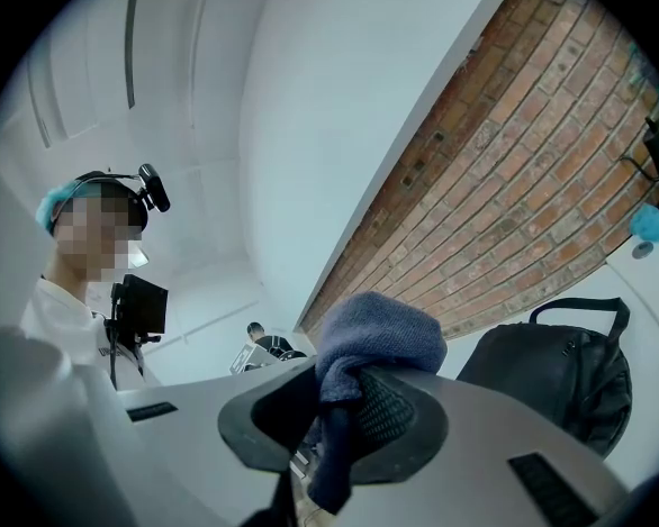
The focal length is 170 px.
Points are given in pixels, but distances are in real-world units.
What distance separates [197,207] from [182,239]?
0.598 m

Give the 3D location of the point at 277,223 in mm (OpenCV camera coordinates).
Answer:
(-433, -338, 1365)

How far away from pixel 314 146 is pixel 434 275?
788 mm

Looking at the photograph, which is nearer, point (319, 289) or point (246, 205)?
point (319, 289)

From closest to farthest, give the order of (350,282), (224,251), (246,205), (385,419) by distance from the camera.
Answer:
(385,419), (350,282), (246,205), (224,251)

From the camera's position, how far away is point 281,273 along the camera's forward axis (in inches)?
68.08

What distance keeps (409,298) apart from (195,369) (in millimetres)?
2905

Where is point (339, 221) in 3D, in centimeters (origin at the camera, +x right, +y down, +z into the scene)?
(4.4, -19.2, 77.2)

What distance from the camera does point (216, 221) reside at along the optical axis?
220.1cm

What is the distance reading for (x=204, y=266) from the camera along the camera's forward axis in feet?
8.829

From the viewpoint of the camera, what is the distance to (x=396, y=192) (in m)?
0.647

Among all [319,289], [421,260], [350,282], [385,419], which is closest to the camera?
[385,419]

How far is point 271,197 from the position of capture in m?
1.296

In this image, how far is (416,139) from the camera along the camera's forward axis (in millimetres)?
500

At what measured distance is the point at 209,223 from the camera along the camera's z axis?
213.5 centimetres

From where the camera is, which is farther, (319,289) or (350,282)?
(319,289)

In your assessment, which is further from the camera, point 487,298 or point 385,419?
point 487,298

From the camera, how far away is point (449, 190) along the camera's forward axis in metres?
0.485

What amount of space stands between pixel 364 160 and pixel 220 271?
9.927 feet

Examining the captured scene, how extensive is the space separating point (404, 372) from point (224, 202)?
103.06 inches

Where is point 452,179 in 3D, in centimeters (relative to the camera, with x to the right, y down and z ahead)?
(40.5, -28.7, 46.2)

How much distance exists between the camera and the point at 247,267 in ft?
9.444

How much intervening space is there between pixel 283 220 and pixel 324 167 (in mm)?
625
